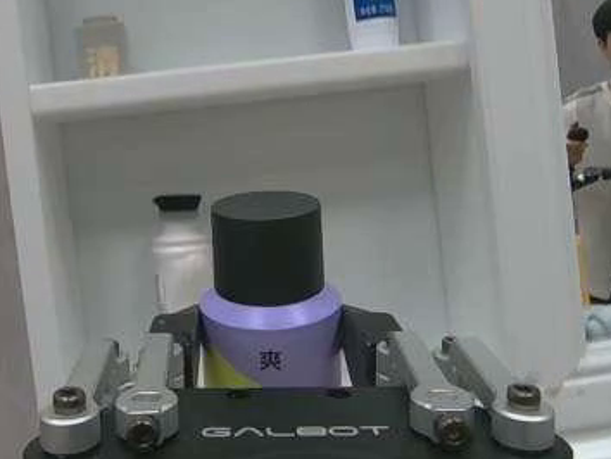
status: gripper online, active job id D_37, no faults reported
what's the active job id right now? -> it's D_37
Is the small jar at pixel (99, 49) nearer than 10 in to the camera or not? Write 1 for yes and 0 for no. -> 0
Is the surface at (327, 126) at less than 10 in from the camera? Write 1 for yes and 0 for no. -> 0
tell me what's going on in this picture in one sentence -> a robot gripper is positioned around a purple bottle with a black cap in front of a white shelf holding a few other containers.
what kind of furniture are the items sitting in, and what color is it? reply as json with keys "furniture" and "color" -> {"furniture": "shelf", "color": "white"}
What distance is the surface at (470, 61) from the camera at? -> 16.1 in.
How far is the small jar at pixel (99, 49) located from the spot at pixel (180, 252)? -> 5.4 in.
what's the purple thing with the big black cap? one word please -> bottle
